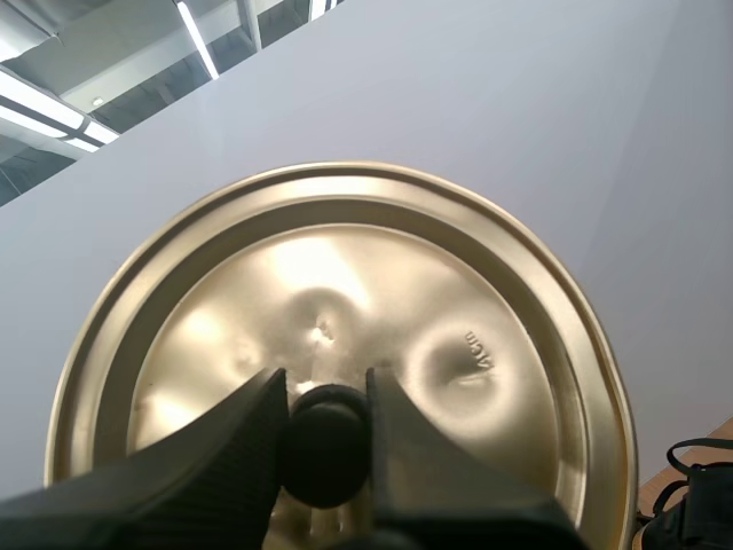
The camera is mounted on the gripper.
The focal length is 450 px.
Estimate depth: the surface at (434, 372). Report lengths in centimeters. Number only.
14.0
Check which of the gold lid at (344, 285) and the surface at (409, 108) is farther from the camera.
surface at (409, 108)
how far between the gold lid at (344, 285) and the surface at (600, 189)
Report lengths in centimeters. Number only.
54.8
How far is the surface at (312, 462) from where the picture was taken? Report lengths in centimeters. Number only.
11.2
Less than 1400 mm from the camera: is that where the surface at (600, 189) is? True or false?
True.
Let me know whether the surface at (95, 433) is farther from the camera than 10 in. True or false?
False.
